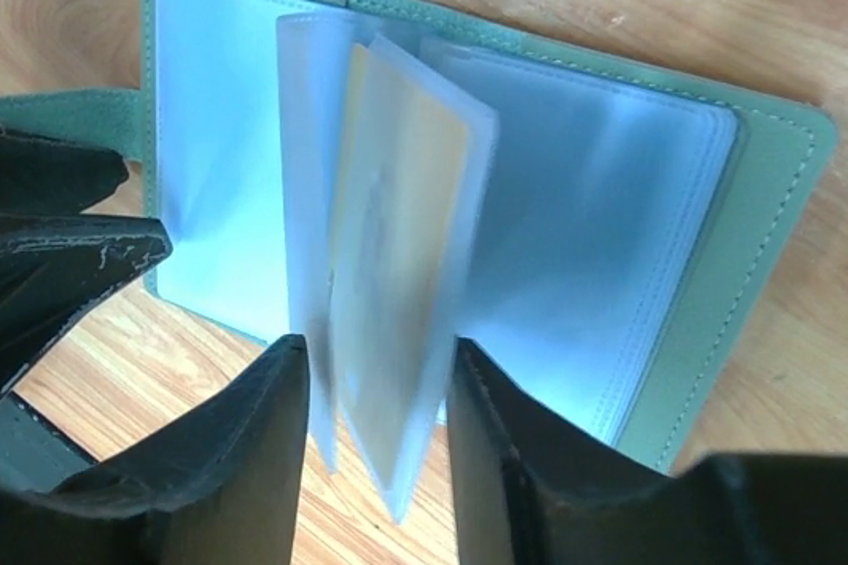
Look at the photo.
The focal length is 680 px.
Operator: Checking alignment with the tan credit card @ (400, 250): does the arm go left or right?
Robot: right
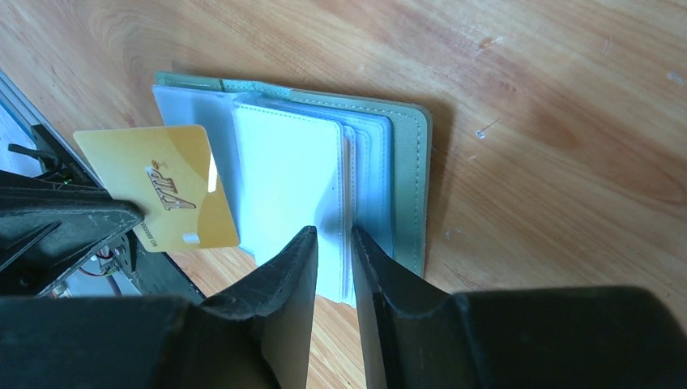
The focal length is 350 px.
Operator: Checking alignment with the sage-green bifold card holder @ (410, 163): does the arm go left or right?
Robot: right
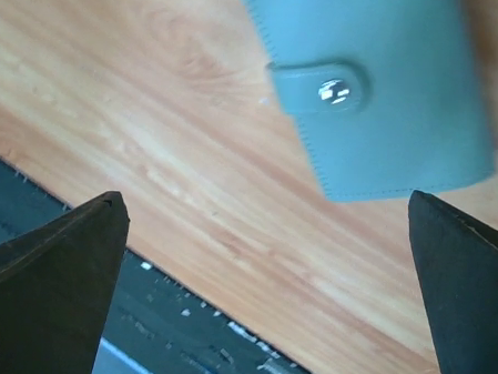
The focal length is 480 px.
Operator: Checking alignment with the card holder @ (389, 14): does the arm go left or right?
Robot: right
